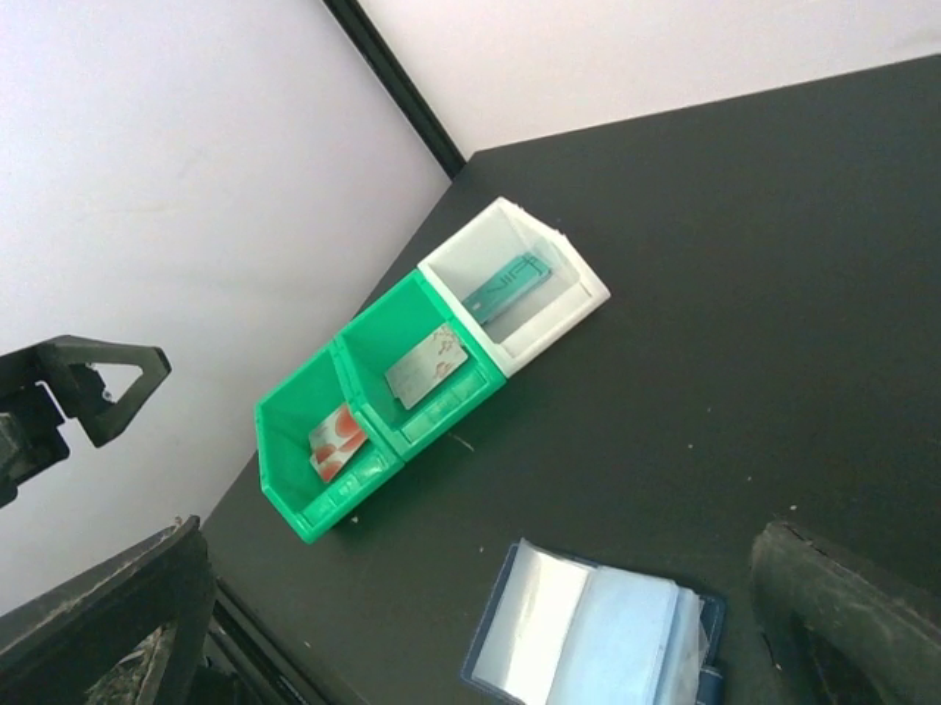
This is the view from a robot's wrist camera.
width of the white bin, in centimeters? Answer: Approximately 12.2 centimetres.
What's the distance from my viewpoint to the card at (427, 366), in centimeters? Answer: Depth: 63.2 centimetres.
Where along the depth axis is the white bin, counting from the camera, in centimeters? Answer: It's roughly 64.5 centimetres from the lens.
